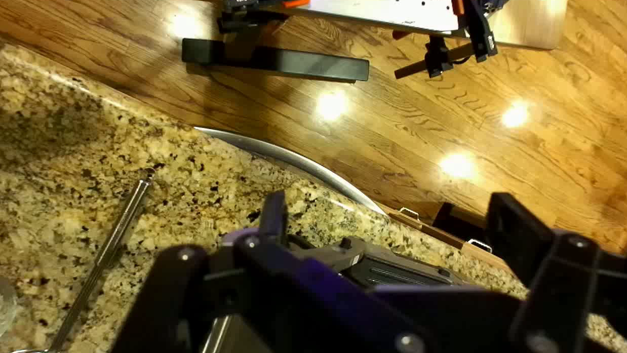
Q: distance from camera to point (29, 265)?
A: 0.466 meters
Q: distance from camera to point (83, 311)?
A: 0.488 meters
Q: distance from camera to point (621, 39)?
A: 1.787 meters
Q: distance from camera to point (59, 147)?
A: 0.458 meters
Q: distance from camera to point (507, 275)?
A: 0.650 meters
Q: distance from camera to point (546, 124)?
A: 1.771 meters
